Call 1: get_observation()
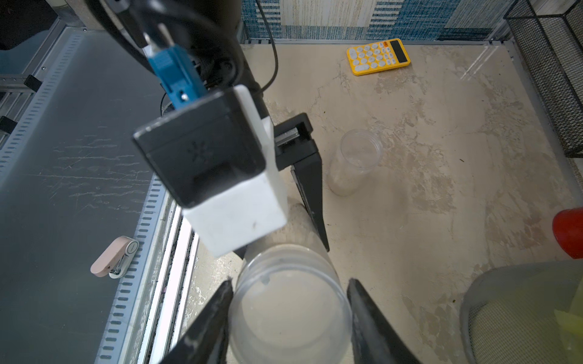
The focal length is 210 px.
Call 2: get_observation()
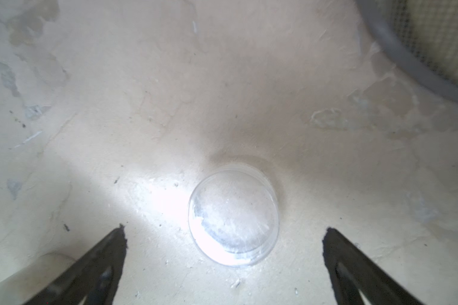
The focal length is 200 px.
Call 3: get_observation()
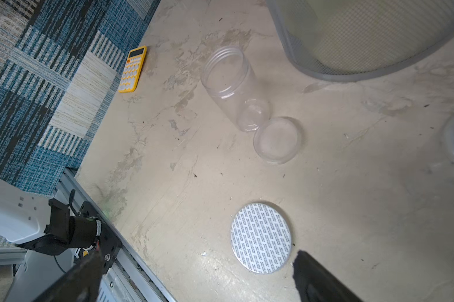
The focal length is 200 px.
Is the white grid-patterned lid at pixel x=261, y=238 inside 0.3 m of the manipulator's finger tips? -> yes
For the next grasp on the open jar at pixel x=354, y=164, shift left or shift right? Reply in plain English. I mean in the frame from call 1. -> Right for the open jar at pixel x=354, y=164.
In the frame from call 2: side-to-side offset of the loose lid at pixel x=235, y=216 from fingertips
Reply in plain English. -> About 0.007 m to the right.
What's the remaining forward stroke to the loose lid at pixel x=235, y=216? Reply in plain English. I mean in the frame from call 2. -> The loose lid at pixel x=235, y=216: 0.047 m.
